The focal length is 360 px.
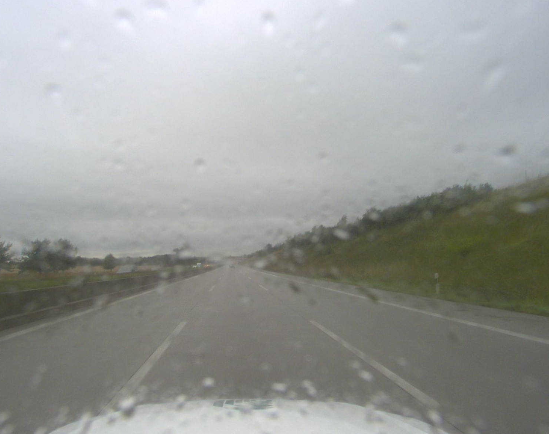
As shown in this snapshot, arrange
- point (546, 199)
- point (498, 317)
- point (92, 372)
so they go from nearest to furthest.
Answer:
point (92, 372)
point (498, 317)
point (546, 199)

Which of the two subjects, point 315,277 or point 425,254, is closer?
point 425,254

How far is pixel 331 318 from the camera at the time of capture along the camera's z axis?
32.7 ft

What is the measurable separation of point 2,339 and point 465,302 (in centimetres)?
1492

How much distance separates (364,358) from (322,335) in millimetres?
1906

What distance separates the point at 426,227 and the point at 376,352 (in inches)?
1517

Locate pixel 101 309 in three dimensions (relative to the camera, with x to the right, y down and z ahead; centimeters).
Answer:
(-617, 324, 1188)

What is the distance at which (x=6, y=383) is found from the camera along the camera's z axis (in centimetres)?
422

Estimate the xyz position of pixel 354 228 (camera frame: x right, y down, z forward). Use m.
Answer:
(15.58, 2.55, 74.54)

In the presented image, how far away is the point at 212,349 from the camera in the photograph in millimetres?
6187

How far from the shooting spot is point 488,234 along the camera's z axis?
26124 mm

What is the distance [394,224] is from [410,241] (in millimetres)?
19356

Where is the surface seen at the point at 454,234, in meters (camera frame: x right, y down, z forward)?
(15.43, 1.76, 33.09)

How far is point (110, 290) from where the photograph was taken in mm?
15878

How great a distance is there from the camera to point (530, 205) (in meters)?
29.4

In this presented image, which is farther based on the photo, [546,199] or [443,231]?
[443,231]

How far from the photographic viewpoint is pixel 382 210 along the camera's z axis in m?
67.4

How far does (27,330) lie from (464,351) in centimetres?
949

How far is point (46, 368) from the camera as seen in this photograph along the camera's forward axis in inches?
195

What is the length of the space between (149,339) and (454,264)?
22.9 meters

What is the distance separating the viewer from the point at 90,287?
1363cm

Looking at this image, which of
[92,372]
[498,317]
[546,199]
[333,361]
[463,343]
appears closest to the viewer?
[92,372]

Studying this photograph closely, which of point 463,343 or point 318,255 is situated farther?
point 318,255
